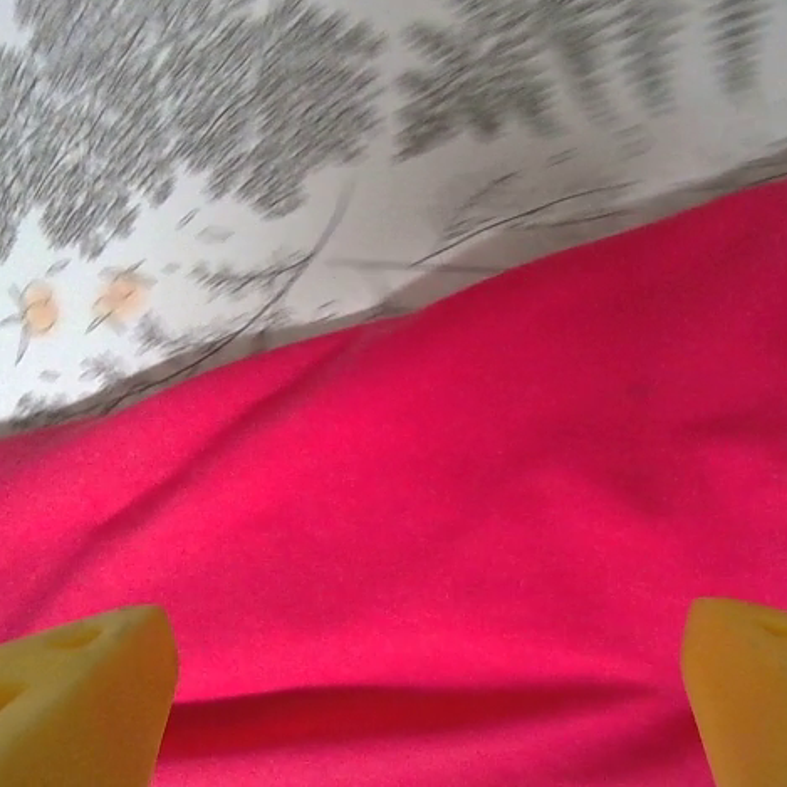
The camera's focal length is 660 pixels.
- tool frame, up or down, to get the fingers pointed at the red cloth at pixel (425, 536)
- Down.
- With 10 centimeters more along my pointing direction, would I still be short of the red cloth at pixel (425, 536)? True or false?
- False.
